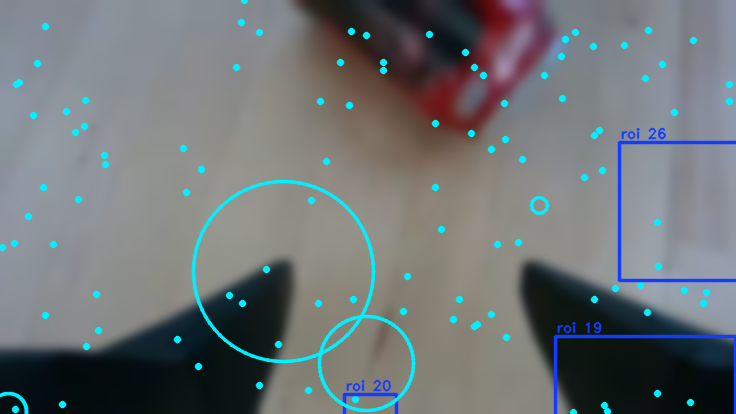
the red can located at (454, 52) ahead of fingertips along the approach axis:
0.068 meters
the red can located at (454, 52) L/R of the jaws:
right
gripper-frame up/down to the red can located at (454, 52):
up 0.065 meters
